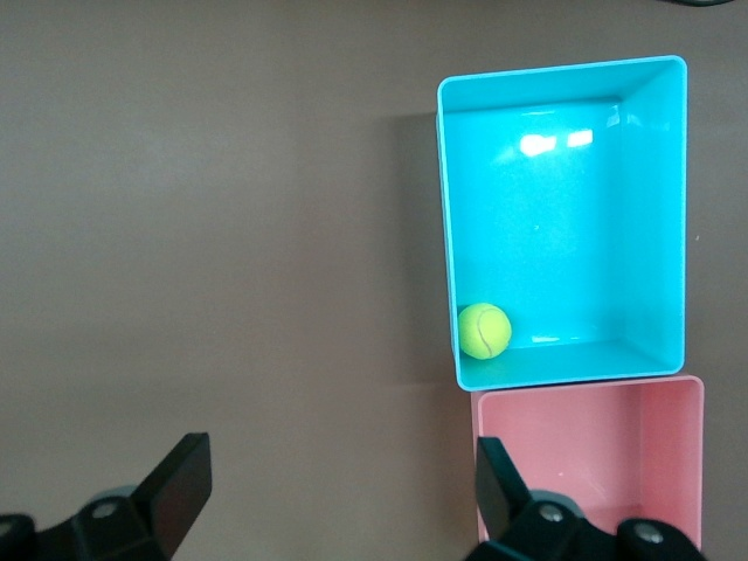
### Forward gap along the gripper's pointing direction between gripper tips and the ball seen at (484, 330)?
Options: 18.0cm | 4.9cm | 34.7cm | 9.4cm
34.7cm

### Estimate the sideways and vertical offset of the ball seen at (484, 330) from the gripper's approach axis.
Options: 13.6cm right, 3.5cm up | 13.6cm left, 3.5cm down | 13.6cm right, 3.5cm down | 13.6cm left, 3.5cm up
13.6cm right, 3.5cm down

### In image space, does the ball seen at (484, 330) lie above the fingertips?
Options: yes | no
yes

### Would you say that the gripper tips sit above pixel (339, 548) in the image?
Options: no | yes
yes

